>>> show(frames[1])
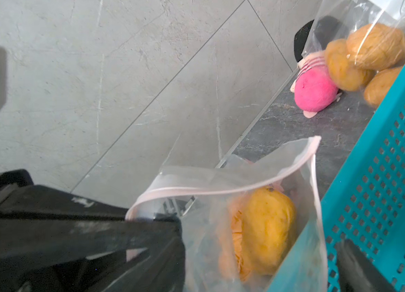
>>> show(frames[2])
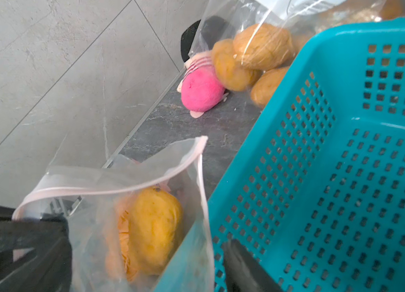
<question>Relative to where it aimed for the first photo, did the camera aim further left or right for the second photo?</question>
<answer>right</answer>
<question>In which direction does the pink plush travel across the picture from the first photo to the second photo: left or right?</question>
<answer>left</answer>
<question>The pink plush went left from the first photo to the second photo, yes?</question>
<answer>yes</answer>
